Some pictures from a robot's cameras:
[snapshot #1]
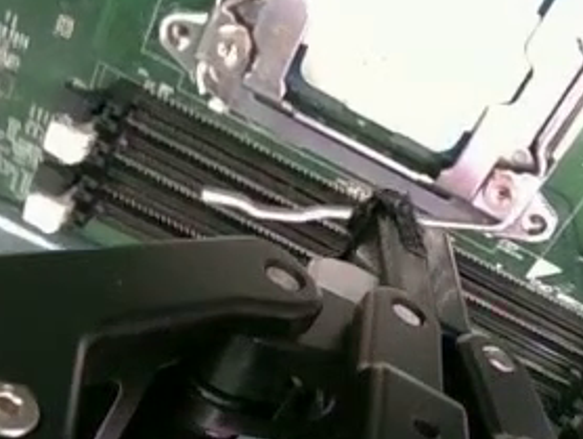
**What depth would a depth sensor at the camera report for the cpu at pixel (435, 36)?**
approximately 18.0 cm

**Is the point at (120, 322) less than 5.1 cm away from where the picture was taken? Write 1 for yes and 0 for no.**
0

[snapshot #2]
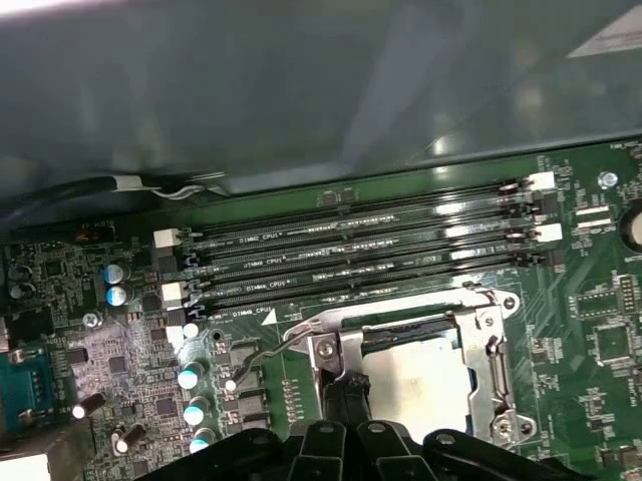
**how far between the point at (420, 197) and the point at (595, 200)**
approximately 8.0 cm

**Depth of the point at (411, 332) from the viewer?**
approximately 16.7 cm

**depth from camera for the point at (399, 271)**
approximately 17.1 cm

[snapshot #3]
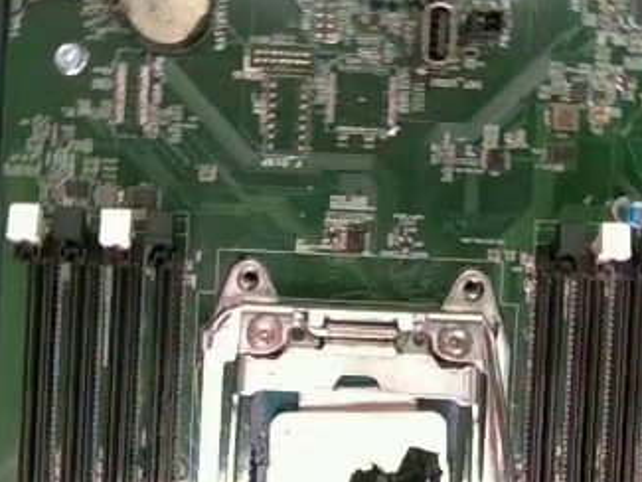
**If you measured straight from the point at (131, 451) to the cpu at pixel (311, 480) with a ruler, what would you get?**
approximately 4.6 cm

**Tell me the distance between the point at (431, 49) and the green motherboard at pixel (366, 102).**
approximately 2.2 cm

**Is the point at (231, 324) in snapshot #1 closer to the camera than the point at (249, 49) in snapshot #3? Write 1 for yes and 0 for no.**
1

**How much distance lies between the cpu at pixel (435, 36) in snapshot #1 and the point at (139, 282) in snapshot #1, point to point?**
approximately 10.4 cm

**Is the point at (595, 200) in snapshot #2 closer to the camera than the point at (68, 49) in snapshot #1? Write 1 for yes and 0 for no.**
1

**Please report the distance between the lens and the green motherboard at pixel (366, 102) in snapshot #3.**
approximately 19.7 cm

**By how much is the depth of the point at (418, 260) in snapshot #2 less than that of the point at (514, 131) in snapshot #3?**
2.6 cm

